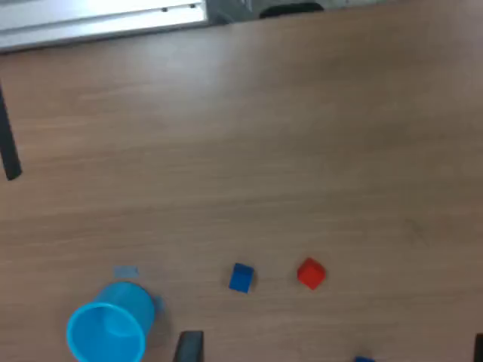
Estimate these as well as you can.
If this image were rotated 180 degrees, on which side of the blue cube located at (242, 275) would the blue cup be, left or right?
right
Turning the photo upside down by flipping it top to bottom, on which side would the blue cup appear, right or left?
left
